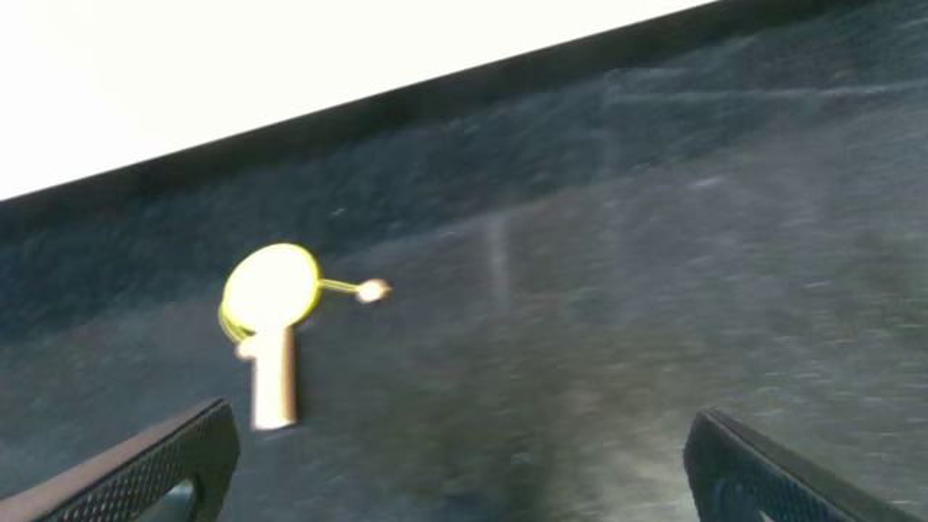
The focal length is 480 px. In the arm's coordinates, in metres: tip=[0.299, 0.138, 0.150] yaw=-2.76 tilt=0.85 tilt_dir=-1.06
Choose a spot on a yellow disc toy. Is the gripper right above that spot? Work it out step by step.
Yellow disc toy: at (271, 316)
Where the gripper would land: (505, 427)
Error right in the image ~ -0.129 m
Error up in the image ~ 0.056 m
Image right, in the arm's axes = (cos(yaw), sin(yaw)) = (cos(-2.76), sin(-2.76)) = (-0.928, -0.372)
Image up, in the arm's axes = (-sin(yaw), cos(yaw)) = (0.372, -0.928)
Move = error right * image right + error up * image up = -0.129 * (-0.928, -0.372) + 0.056 * (0.372, -0.928) = (0.141, -0.004) m
Goal = tip + move = (0.299, 0.138) + (0.141, -0.004) = (0.440, 0.134) m
Length of the move = sqrt(0.141**2 + (-0.004)**2) = 0.141 m
Lined up (within 0.02 m)? 0.141 >= 0.02, so no
